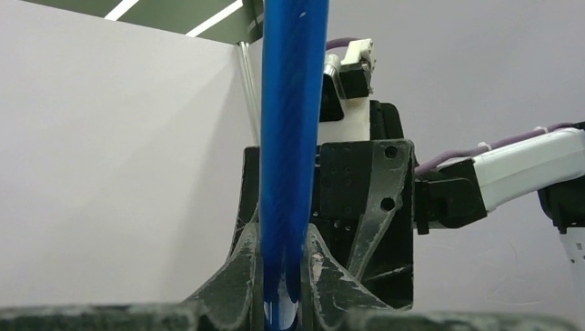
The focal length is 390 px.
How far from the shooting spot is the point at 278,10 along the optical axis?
93 mm

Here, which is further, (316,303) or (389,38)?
(389,38)

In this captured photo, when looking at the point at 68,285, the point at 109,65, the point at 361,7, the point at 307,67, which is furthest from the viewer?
the point at 361,7

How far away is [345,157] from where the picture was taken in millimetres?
258

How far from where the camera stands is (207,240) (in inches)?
39.02

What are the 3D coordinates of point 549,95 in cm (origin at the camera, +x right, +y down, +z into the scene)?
(49.1, -13.4, 75.2)

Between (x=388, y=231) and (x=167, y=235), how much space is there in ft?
2.535

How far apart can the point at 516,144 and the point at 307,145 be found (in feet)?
1.271

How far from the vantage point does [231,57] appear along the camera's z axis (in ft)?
3.963

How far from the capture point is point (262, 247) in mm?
114

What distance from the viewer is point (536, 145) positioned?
0.419 meters

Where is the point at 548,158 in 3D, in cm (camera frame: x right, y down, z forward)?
(27.5, -0.7, 42.1)

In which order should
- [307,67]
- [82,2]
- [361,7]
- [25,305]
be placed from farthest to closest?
[82,2] > [361,7] > [25,305] > [307,67]

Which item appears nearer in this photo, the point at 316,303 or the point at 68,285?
the point at 316,303

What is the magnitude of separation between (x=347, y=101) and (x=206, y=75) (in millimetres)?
897

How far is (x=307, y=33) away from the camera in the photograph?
9.4 centimetres

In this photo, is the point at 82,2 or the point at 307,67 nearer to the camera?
the point at 307,67

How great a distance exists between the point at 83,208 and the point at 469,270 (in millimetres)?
826

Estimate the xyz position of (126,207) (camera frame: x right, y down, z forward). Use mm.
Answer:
(-360, 93, 847)

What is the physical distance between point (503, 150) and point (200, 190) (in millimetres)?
760

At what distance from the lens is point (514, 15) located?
2.573 feet

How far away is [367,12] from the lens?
972 millimetres

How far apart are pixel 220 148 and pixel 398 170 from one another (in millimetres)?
902
